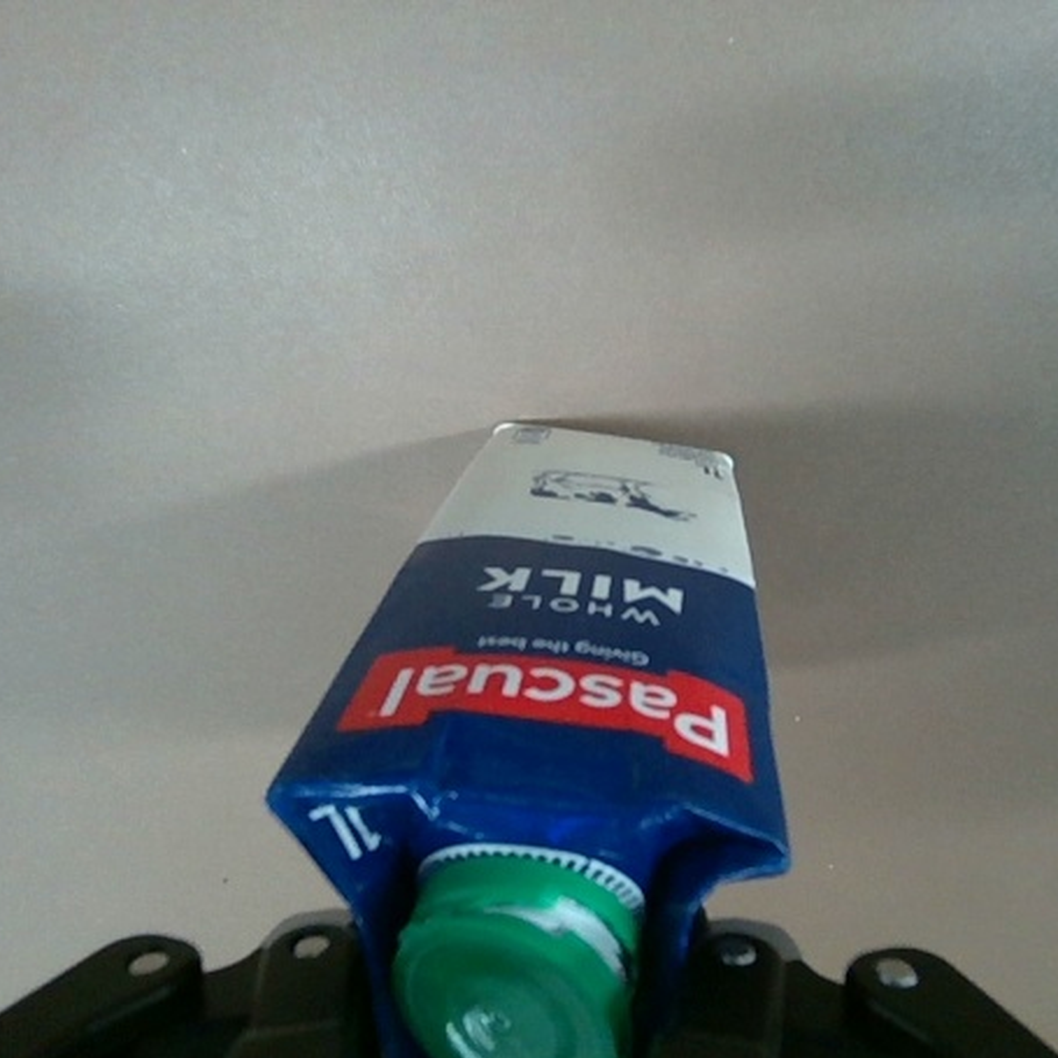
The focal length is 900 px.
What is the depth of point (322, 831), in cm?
11.4
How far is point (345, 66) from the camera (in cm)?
24.2
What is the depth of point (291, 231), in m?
0.26
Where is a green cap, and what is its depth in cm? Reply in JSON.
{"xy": [515, 982], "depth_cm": 10.7}
